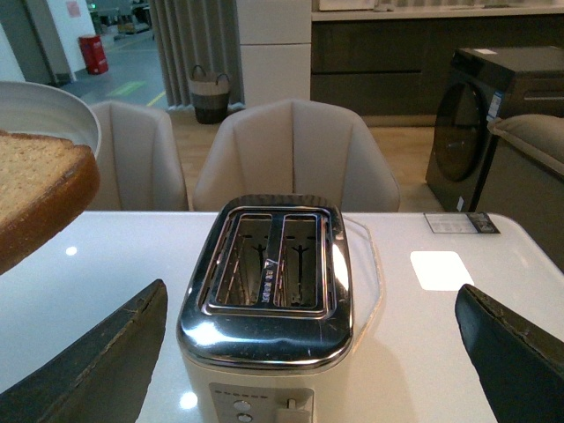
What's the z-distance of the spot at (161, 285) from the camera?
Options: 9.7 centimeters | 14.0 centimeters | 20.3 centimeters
9.7 centimeters
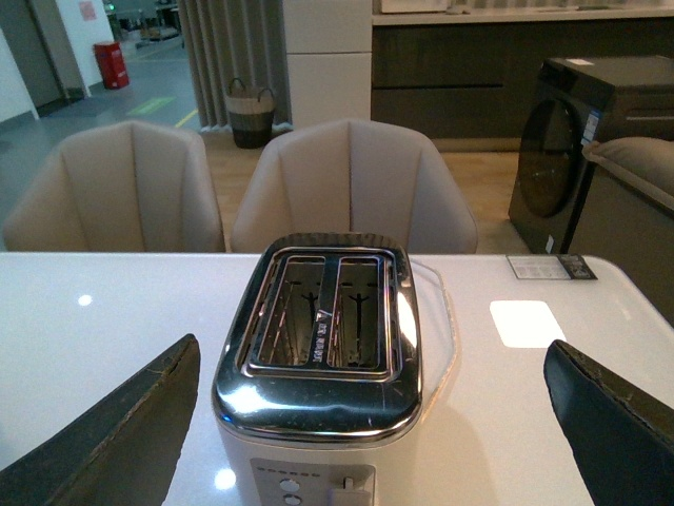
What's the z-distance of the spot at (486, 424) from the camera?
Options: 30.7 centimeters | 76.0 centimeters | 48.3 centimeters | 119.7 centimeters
48.3 centimeters
